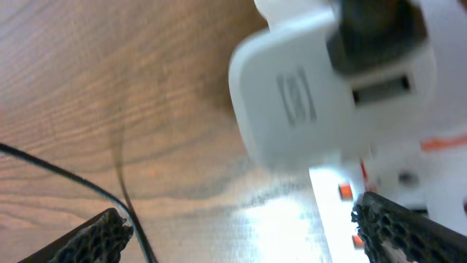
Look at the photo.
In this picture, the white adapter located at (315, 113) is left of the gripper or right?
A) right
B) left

A

